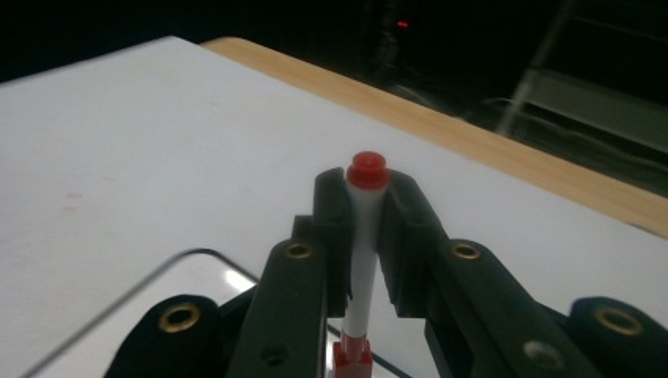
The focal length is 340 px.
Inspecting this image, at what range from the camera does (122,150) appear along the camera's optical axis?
268mm

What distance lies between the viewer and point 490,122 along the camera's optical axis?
154.2cm

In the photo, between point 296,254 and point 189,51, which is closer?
point 296,254

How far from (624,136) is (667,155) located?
0.164m

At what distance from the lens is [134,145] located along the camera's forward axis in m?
0.274

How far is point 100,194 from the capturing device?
9.13 inches

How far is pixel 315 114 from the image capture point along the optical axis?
13.28 inches

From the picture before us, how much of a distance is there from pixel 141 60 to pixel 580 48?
1.446m

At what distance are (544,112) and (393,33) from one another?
2.613 feet

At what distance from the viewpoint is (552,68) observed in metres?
1.315

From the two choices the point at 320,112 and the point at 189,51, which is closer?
the point at 320,112

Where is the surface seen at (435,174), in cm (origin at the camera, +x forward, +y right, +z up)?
(28.4, 8.5, 1.2)

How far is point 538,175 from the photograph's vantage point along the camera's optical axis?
0.326 m

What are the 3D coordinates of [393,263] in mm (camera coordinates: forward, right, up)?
(83, 14, -18)

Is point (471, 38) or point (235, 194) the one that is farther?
point (471, 38)

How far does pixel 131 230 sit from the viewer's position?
212 mm

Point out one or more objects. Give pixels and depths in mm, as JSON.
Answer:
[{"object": "red-capped white marker", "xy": [364, 260], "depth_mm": 99}]
